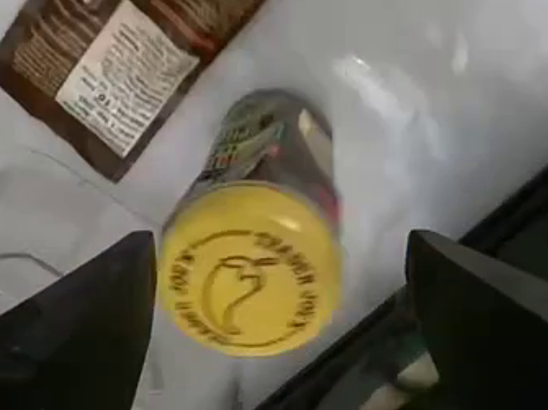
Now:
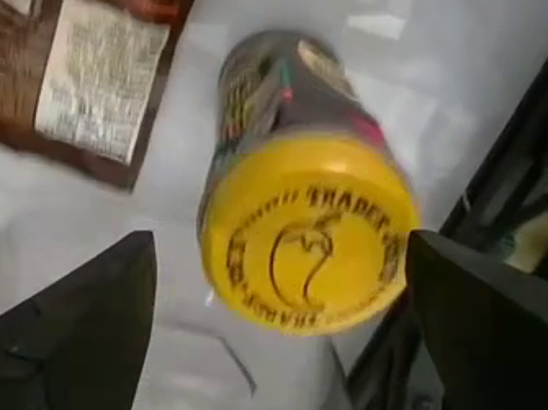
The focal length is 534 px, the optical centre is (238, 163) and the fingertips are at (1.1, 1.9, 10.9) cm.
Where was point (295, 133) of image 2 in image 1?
[266, 185]
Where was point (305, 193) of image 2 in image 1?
[255, 234]
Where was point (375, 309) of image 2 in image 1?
[280, 350]
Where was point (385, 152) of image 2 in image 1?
[333, 228]
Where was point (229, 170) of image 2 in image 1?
[204, 195]
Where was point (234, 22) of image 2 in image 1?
[257, 72]
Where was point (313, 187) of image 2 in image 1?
[264, 232]
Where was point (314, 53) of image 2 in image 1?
[311, 125]
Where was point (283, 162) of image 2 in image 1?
[248, 204]
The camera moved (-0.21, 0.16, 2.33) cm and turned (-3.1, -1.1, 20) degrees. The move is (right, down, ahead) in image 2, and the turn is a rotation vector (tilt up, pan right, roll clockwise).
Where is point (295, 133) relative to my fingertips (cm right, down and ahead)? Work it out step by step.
In image 1: (266, 185)
Lens distortion: small
Corrected for the turn = (266, 185) rotated by (3.1, 1.1, -20) degrees = (277, 144)
Parallax in x = 277 - 295 = -18 px
Pixels from centre = 277 - 238 = 39 px
Depth = (focal length · move right - pixels from centre · move ahead) / parallax = (534 · (-0.21) - 39 · 2.33) / (-18) = (-112.14 - 90.87) / (-18) = -203.01 / (-18) = 11.3 cm
Right of the camera = (x - centre x) · depth / focal length = (295 - 238) · 11.3 / 534 = 1.2 cm
Down from the camera = (y - centre y) · depth / focal length = (133 - 163) · 11.3 / 534 = -0.6 cm
From the fingertips = (right, down, depth) - fingertips = (1.2, -0.6, 11.3) - (1.1, 1.9, 10.9) = (0.1, -2.5, 0.4) cm
Would the fingertips close on that exact spot? no
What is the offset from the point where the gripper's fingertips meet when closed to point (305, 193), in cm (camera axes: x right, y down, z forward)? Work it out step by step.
In image 1: (255, 234)
Lens distortion: small
Corrected for the turn = (255, 234) rotated by (3.1, 1.1, -20) degrees = (283, 194)
Parallax in x = 283 - 305 = -22 px
Pixels from centre = 283 - 238 = 45 px
Depth = (focal length · move right - pixels from centre · move ahead) / parallax = (534 · (-0.21) - 45 · 2.33) / (-22) = (-112.14 - 104.85) / (-22) = -216.99 / (-22) = 9.9 cm
Right of the camera = (x - centre x) · depth / focal length = (305 - 238) · 9.9 / 534 = 1.2 cm
Down from the camera = (y - centre y) · depth / focal length = (193 - 163) · 9.9 / 534 = 0.6 cm
From the fingertips = (right, down, depth) - fingertips = (1.2, 0.6, 9.9) - (1.1, 1.9, 10.9) = (0.1, -1.3, -1.0) cm
Would the fingertips close on that exact spot? maybe
